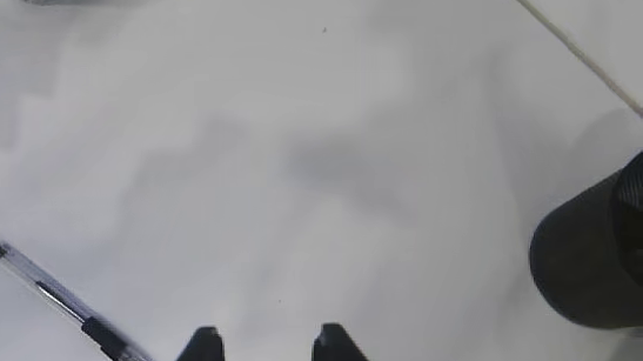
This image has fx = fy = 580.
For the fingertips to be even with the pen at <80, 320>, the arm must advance 21.3 centimeters.
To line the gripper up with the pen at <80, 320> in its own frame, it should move 11.3 centimeters to the left and 13.6 centimeters down.
